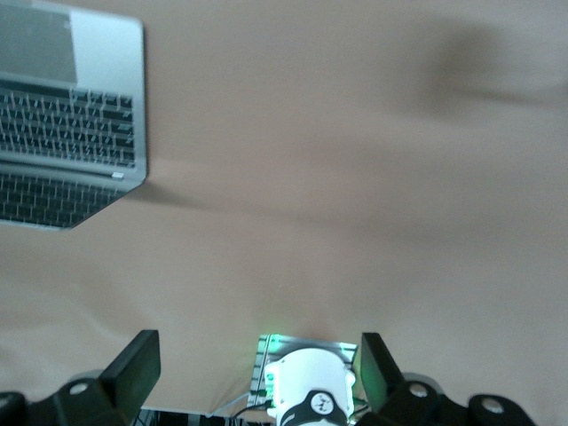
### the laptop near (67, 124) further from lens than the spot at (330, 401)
No

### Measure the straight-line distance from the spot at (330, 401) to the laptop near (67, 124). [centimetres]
Measured point to point, the spot at (330, 401) and the laptop near (67, 124) are 59.7 centimetres apart.

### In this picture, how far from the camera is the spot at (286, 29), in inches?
In camera coordinates, the spot at (286, 29) has a depth of 16.9 inches.

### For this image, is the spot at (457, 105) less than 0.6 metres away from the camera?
Yes

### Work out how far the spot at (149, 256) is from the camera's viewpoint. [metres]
Relative to the camera, the spot at (149, 256) sits at a depth of 0.578 metres.

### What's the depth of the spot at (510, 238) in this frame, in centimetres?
The depth of the spot at (510, 238) is 57.2 centimetres.

